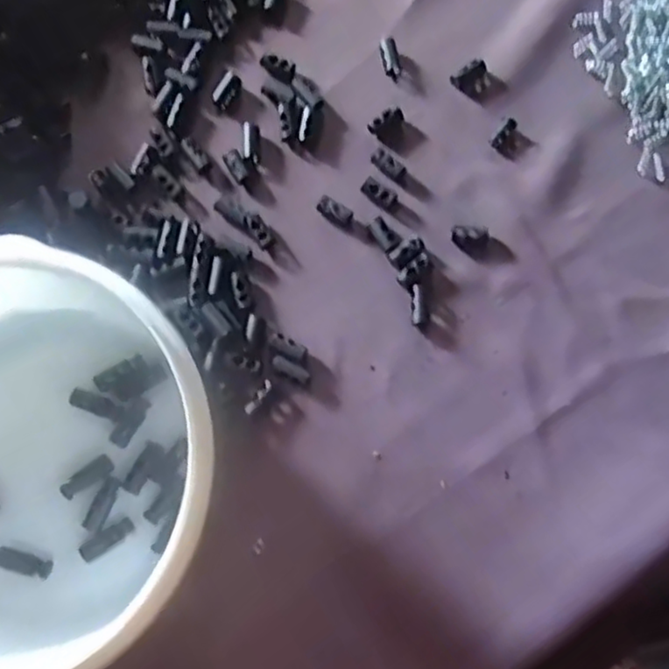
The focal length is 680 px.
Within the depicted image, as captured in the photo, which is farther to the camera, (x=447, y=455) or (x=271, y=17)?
(x=271, y=17)

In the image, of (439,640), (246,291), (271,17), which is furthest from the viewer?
(271,17)

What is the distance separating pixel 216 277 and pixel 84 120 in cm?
11.7

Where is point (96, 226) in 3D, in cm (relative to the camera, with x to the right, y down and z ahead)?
(-11.7, -5.3, 33.4)

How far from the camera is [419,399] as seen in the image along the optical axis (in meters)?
0.32

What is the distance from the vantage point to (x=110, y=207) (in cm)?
34.8

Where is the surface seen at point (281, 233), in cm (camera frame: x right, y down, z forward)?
(-2.7, -5.1, 34.3)

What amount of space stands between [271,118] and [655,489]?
0.863ft

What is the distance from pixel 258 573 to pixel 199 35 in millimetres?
273

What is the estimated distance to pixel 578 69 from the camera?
35.9 cm

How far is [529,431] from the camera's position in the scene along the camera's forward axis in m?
0.32

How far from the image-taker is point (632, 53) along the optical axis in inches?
14.00

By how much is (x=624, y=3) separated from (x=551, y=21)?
3.9 cm

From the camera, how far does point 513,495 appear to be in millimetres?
313

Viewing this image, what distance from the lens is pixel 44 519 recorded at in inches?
12.20

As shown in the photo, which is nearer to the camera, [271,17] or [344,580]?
[344,580]

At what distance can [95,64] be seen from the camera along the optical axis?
36.3cm

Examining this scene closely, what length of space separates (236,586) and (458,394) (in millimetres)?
134

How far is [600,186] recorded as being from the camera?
344mm

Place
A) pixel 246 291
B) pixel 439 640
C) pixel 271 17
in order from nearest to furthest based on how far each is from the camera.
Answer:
pixel 439 640 < pixel 246 291 < pixel 271 17

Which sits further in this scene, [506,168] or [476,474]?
[506,168]

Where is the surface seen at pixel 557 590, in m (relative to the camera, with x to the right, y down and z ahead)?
(0.100, 0.115, 0.305)

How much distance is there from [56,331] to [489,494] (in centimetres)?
21.6
